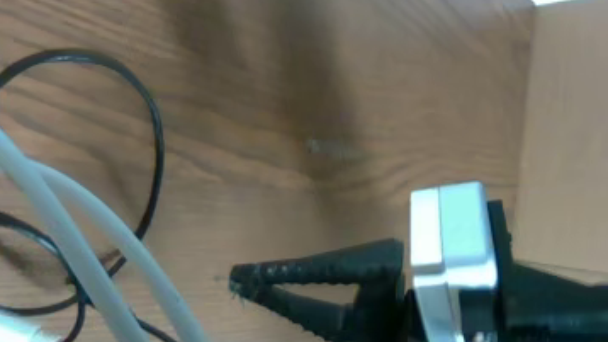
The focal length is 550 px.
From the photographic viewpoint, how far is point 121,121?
0.349 metres

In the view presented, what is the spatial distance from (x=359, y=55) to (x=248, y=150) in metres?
0.180

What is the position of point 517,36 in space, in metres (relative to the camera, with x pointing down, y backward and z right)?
(-0.201, -0.890, 0.317)

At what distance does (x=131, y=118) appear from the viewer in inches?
13.96

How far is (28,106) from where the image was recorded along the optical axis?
29.9 centimetres

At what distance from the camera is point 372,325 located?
257 millimetres

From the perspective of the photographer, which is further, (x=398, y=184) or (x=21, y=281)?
(x=398, y=184)

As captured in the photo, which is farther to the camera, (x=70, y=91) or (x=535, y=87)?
(x=535, y=87)

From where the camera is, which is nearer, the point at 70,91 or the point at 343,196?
the point at 70,91

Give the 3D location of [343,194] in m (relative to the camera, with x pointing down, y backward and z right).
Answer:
(0.024, -0.550, 0.037)

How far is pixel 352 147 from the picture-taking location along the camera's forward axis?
557 millimetres

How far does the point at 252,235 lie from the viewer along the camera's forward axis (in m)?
0.449

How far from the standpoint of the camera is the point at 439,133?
701mm

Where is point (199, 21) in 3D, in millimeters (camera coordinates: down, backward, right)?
(-108, -398, -76)

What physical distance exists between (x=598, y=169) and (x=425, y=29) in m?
0.380

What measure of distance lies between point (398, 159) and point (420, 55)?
0.409 feet

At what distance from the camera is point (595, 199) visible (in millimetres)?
854

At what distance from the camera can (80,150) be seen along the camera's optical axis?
326 mm

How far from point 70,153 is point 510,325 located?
0.260m

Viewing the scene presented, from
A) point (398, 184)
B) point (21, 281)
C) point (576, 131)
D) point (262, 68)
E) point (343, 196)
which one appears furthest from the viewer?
point (576, 131)

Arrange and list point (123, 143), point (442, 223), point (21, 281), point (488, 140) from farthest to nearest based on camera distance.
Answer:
point (488, 140) > point (123, 143) > point (21, 281) > point (442, 223)

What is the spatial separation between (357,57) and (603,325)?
16.21 inches

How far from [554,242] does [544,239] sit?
15 mm
